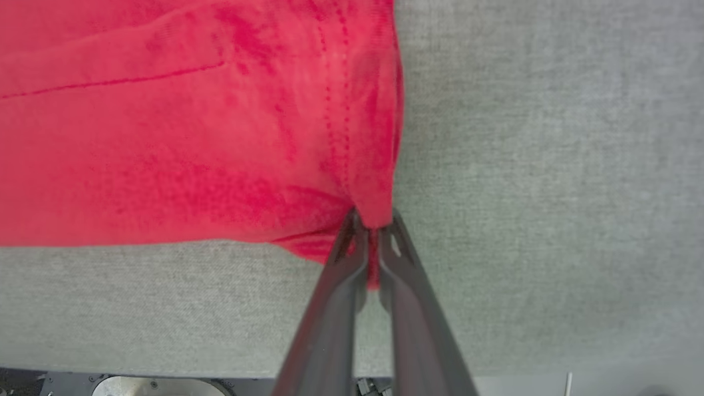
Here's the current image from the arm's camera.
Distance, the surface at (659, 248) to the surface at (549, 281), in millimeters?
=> 41
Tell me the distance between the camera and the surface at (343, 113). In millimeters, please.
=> 95
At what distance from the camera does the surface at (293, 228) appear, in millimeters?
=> 111
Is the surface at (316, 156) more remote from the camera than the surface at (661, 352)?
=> nope
